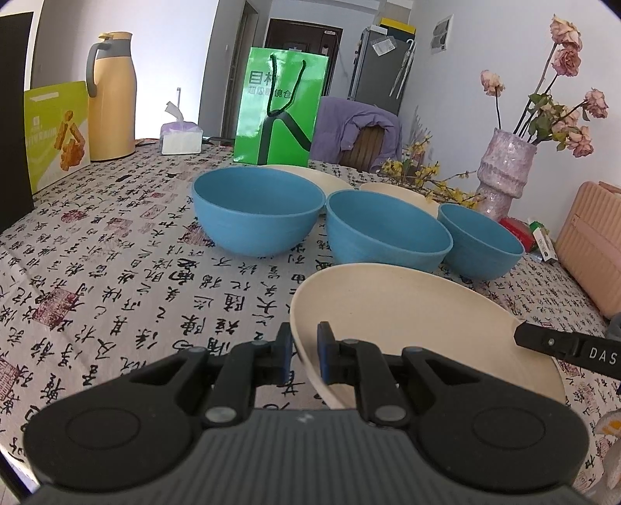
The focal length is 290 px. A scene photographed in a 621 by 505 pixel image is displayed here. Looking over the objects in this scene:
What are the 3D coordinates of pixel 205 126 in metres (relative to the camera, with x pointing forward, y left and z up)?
(2.842, 1.122, 1.458)

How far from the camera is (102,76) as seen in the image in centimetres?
43.2

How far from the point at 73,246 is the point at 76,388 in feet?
0.682

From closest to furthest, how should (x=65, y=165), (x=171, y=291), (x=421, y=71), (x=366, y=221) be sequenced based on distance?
1. (x=171, y=291)
2. (x=366, y=221)
3. (x=65, y=165)
4. (x=421, y=71)

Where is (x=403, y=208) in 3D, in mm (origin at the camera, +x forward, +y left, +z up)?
(374, -130, 68)

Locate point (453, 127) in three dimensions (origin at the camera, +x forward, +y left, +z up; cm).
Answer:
(160.8, -97.2, 86.8)

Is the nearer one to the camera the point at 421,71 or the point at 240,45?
the point at 421,71

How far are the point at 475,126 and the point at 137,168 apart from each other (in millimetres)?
1652

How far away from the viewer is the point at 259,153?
63.5 centimetres

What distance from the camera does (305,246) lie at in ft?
1.229

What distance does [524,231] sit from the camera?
571 mm

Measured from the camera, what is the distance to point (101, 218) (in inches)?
13.29

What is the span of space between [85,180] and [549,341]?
2.364 feet

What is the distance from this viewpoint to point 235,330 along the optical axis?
0.237m

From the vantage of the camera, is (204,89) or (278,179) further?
(204,89)

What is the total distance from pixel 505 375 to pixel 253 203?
1.149 feet

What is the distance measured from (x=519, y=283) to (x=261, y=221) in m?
0.452

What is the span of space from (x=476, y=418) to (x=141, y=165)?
0.678 meters

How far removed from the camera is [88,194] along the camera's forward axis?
391 millimetres

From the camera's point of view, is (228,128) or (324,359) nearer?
(324,359)

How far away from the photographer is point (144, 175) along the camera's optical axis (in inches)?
19.35

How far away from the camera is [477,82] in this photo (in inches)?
50.01

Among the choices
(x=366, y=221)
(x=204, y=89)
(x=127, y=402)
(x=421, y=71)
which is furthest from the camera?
(x=204, y=89)
